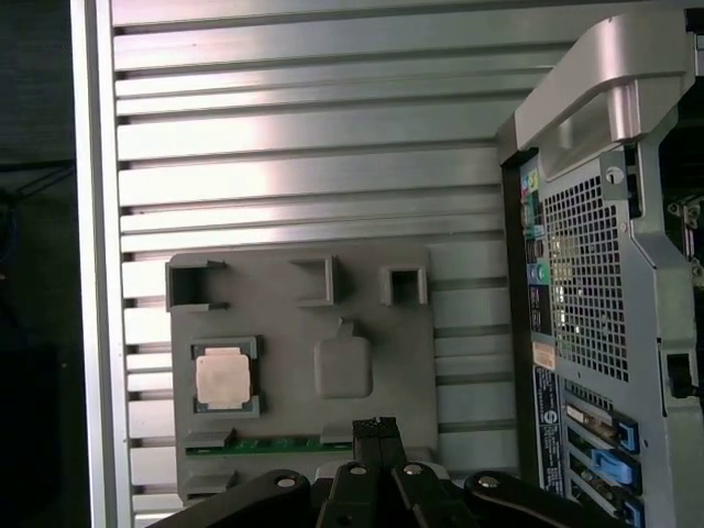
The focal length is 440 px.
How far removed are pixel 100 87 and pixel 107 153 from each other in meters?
0.059

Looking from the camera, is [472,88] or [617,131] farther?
[472,88]

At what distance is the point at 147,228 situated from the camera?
0.376 m

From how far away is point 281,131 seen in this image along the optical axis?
1.230ft

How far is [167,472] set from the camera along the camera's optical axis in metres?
0.368

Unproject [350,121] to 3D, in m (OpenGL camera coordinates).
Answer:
(0.000, 0.126, -0.374)

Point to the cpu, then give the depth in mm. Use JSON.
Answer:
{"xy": [222, 377], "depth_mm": 347}

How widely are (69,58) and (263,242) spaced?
1.311m

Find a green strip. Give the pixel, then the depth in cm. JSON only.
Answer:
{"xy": [276, 446], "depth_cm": 34.2}

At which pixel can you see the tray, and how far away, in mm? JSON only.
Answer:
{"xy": [287, 319], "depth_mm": 363}

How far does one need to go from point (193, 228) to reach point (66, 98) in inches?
48.04

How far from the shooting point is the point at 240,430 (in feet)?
1.183

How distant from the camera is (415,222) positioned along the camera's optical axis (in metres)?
0.370

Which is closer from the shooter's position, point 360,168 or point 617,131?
point 617,131

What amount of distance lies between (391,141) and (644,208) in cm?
21.0

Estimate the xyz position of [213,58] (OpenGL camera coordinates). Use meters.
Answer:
(-0.119, 0.183, -0.379)

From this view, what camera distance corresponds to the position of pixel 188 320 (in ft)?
1.199

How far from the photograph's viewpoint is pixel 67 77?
126.6 cm

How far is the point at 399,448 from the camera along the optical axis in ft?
0.447

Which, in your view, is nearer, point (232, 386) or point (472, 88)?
point (232, 386)
